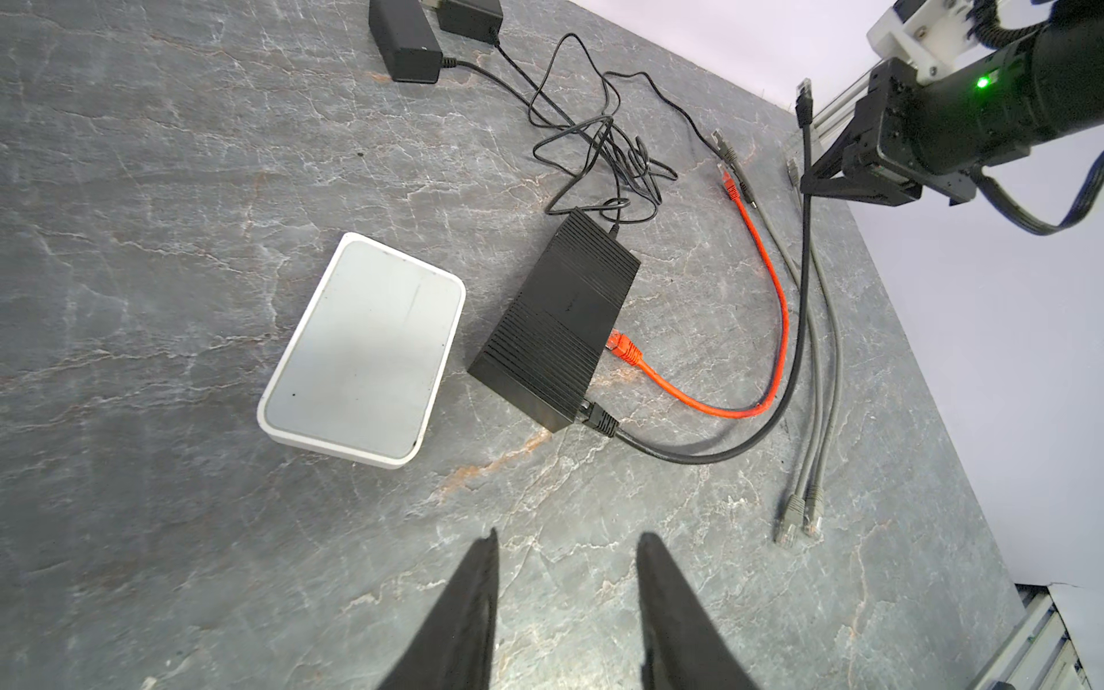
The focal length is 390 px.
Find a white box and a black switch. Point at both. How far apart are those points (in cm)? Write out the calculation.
White box: at (364, 352), depth ~ 19.5 cm
Black switch: at (555, 322), depth ~ 24.8 cm
Gap across the image ~ 9.7 cm
Depth gap = 24.8 - 19.5 = 5.3 cm
Straight-line distance = sqrt(gap across the image**2 + depth gap**2) = sqrt(9.7**2 + 5.3**2) = 11.1 cm
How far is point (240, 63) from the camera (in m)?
0.236
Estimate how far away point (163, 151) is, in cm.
20.1
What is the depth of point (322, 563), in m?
0.177
